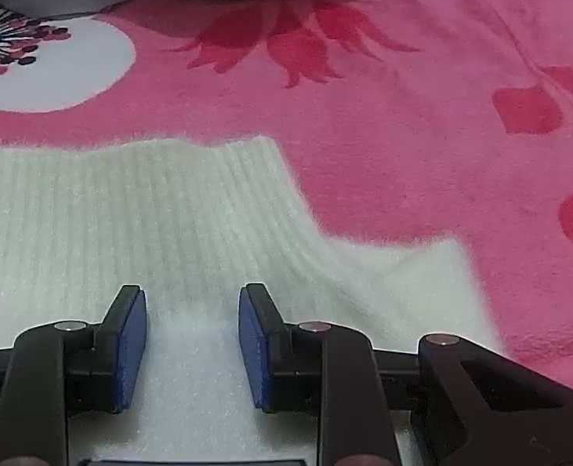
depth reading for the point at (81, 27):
33cm
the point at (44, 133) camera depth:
25cm
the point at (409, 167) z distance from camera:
24cm
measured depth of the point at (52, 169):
17cm
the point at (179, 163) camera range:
17cm
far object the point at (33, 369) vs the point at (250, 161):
The point at (250, 161)
